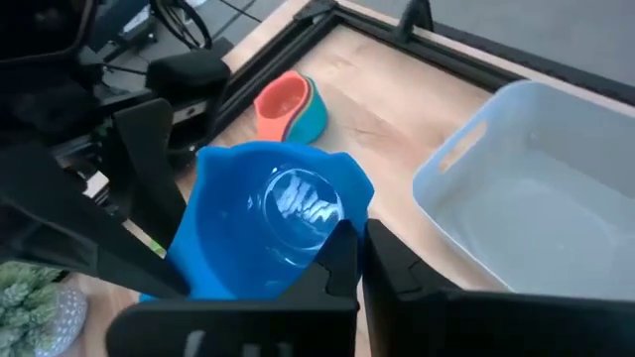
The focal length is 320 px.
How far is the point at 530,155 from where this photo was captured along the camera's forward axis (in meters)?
0.30

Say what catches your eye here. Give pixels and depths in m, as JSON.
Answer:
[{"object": "basket", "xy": [516, 188], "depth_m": 0.292}]

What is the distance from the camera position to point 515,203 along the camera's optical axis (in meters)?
0.29

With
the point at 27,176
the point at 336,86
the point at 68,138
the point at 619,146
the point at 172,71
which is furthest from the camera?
the point at 336,86

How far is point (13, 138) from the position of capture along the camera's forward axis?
11.5 cm

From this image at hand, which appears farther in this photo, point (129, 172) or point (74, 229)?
point (129, 172)

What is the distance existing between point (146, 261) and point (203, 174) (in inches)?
1.53

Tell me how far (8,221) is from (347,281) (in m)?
0.14

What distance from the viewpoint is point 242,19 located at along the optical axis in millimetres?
2208

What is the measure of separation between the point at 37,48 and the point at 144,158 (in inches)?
2.33

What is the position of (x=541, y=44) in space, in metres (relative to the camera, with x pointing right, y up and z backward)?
(0.896, 0.553, -1.293)

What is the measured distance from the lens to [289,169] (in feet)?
0.40

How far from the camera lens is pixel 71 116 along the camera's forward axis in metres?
0.14

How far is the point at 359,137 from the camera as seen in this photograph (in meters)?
0.40

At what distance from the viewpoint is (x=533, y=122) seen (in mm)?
279

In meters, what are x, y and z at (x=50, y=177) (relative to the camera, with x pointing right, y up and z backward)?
(-0.098, 0.001, -0.115)

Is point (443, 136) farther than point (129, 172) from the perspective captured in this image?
Yes

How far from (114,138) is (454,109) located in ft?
1.09
